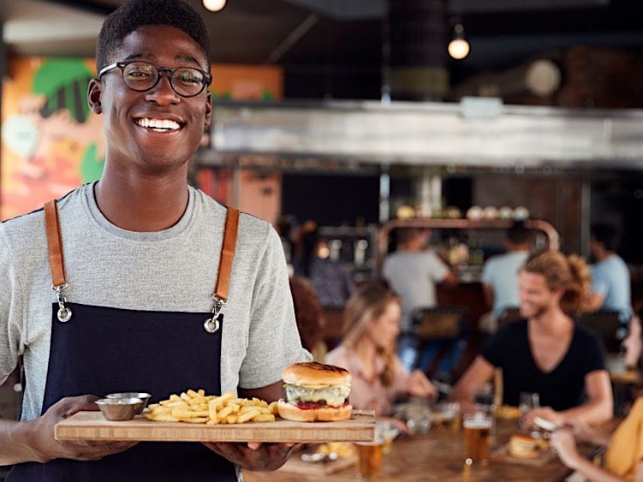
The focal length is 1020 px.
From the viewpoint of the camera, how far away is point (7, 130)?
529 inches

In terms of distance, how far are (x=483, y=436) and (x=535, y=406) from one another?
779mm

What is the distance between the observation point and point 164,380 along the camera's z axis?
1.44 meters

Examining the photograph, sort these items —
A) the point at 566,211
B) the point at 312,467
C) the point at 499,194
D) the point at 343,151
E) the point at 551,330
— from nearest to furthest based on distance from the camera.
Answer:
the point at 312,467 → the point at 551,330 → the point at 343,151 → the point at 566,211 → the point at 499,194

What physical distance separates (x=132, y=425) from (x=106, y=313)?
0.22 m

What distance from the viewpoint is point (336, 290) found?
7821 mm

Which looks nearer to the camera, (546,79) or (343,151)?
(343,151)

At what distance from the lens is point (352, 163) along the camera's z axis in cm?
947

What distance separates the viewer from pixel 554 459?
3.47 metres

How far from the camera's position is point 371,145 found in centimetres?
936

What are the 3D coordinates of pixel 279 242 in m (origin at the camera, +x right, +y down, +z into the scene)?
(-0.06, 0.00, 1.57)

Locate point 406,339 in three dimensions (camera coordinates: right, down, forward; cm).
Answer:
(67, 78, 811)

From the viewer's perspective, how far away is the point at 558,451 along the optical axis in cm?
338

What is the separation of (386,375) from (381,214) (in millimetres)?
5230

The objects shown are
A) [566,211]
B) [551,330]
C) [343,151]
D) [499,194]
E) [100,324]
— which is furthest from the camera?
[499,194]

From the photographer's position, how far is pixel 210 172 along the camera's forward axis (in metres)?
13.6

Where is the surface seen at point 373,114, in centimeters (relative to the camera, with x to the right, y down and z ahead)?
(48, -116, 933)

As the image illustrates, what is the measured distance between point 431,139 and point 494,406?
208 inches

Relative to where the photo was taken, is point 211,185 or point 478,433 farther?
point 211,185

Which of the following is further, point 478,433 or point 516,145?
point 516,145

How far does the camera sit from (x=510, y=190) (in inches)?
585

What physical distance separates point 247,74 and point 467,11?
408cm

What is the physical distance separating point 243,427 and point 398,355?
23.1 feet
